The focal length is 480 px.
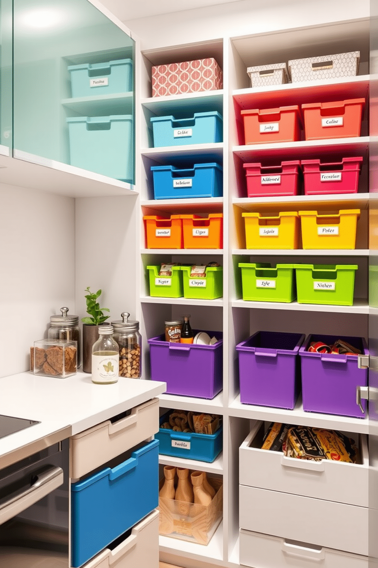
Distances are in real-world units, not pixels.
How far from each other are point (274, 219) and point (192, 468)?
1.24m

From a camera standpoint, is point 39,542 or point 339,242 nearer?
point 39,542

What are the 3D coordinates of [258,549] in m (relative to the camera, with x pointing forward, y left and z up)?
(2.05, -0.30, -1.14)

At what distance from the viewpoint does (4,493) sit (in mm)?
1164

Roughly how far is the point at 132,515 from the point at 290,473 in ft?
2.31

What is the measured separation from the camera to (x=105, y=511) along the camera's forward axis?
153cm

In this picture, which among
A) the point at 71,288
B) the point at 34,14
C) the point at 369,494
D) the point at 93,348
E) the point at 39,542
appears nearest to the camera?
the point at 369,494

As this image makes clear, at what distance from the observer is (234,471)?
88.0 inches

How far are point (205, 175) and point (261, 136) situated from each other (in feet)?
1.00

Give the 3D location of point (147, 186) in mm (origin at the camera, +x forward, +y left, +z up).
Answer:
(2355, 207, 481)

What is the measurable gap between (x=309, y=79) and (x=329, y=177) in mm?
438

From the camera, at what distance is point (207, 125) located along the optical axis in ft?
7.13

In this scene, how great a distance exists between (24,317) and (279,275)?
3.72ft

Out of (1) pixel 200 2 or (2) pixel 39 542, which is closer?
(2) pixel 39 542

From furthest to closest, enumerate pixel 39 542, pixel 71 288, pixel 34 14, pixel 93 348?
pixel 71 288
pixel 93 348
pixel 34 14
pixel 39 542

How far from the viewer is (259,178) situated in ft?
7.03

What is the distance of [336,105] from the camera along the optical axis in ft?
6.56

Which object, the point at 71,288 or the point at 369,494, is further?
the point at 71,288

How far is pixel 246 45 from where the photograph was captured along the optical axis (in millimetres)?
2184

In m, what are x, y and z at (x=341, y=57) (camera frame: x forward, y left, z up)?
(2.00, -0.64, 0.95)

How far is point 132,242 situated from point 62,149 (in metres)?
0.66

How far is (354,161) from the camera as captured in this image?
1.98m

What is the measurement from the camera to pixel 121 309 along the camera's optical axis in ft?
7.63
